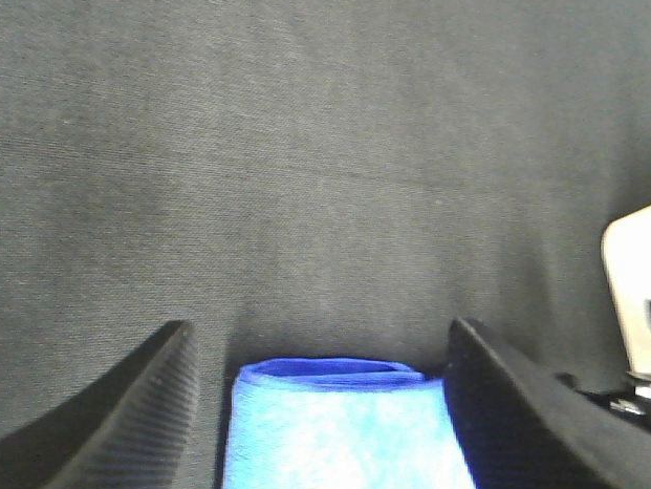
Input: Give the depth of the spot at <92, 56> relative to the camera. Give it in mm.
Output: 267
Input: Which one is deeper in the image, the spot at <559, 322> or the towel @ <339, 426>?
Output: spot at <559, 322>
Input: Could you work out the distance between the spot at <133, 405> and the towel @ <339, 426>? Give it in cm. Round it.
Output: 20
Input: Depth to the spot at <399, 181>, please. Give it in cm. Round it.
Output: 36
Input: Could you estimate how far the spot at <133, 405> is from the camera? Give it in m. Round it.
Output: 0.08
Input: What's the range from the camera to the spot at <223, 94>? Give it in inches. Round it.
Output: 12
